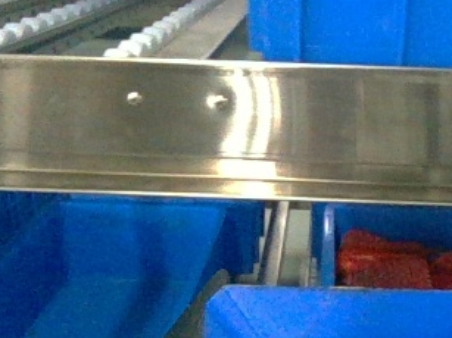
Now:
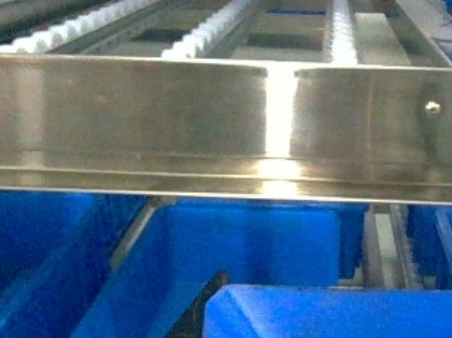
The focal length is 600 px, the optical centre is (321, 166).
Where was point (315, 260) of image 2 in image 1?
[207, 255]
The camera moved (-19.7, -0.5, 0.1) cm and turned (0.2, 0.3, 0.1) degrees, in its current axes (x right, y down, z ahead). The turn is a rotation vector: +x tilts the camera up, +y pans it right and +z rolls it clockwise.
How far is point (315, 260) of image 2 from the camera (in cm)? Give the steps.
In image 1: (207, 255)
Lens distortion: small
Without the rotation = (207, 255) rotated by (-0.2, -0.3, -0.1) degrees = (204, 257)
Shift in x = 204 - 315 = -111 px
Pixels from centre = 204 - 321 = -117 px
Depth = (focal length × move right - pixels from centre × move ahead) / shift = (600 × (-19.7) - (-117) × 0.1) / (-111) = (-11820 - (-11.7)) / (-111) = -11808.3 / (-111) = 106.4 cm
